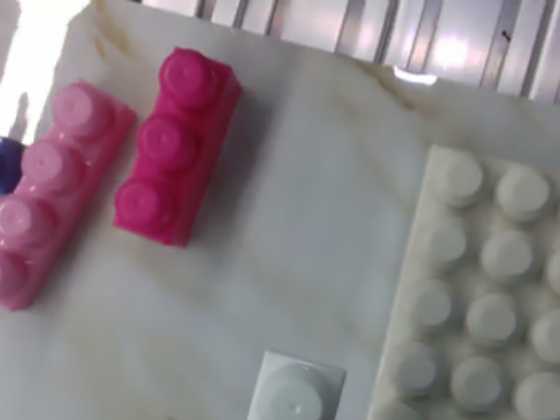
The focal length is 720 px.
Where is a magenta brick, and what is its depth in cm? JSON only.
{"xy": [179, 145], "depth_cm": 33.9}
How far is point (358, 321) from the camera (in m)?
0.393
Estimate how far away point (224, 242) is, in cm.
39.7
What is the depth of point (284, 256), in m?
0.395
